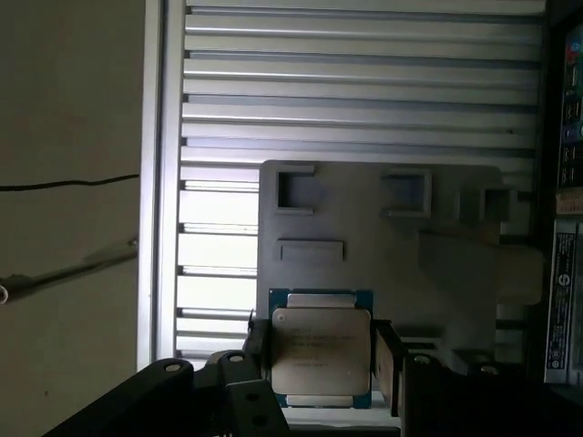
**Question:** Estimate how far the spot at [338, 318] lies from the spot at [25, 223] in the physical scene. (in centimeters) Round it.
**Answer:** Around 133 centimeters, point to point.

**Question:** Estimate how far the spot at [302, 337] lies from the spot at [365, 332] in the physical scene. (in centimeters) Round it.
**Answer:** Around 3 centimeters, point to point.

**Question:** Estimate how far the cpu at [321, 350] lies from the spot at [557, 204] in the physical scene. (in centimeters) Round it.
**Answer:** Around 27 centimeters, point to point.

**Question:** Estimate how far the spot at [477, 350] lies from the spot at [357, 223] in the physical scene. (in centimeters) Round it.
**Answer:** Around 16 centimeters, point to point.

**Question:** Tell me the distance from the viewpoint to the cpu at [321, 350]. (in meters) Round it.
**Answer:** Close to 0.15 meters.

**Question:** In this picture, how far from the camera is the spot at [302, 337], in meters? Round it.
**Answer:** The depth is 0.15 meters.

